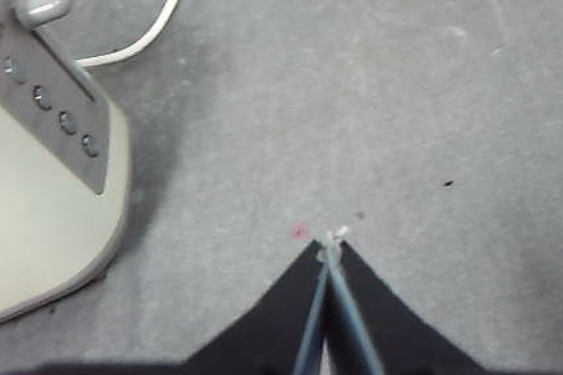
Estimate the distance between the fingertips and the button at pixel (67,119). ~248 mm.
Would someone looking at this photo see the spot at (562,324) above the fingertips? No.
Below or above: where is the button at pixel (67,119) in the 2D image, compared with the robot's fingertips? Above.
